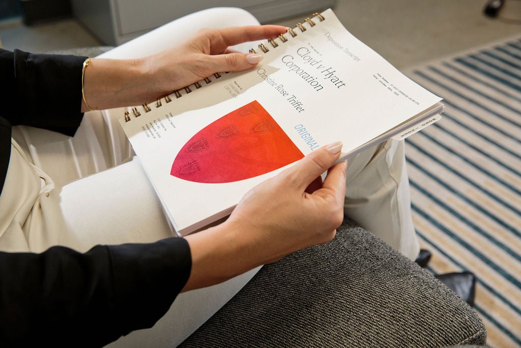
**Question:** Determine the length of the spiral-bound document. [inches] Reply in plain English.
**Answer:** It comes to about 11.9 inches.

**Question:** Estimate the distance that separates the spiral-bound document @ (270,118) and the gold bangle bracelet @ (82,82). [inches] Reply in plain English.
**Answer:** 9.7 inches or so.

